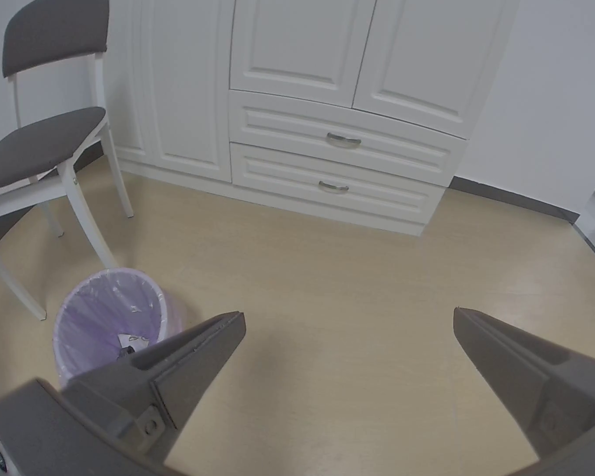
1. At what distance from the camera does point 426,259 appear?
around 0.779 m
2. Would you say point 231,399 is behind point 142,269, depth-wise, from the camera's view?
no
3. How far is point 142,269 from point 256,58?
around 0.730 m
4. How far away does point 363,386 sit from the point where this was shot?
around 0.486 m
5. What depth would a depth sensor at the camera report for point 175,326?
around 0.359 m
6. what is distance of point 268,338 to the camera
around 0.571 m
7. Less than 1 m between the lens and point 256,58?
yes
